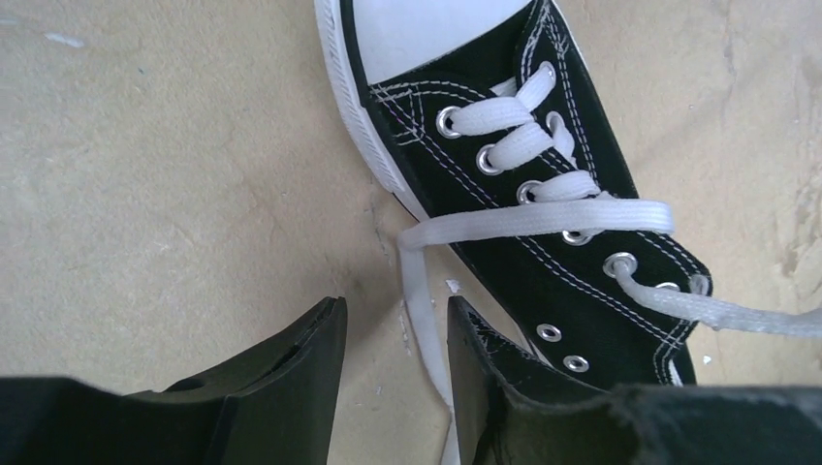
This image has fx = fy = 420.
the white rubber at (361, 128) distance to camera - 13.5 cm
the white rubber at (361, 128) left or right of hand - Left
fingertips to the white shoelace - 6.7 cm
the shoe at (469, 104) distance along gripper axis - 3.2 cm
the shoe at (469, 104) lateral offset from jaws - 2.3 cm to the right
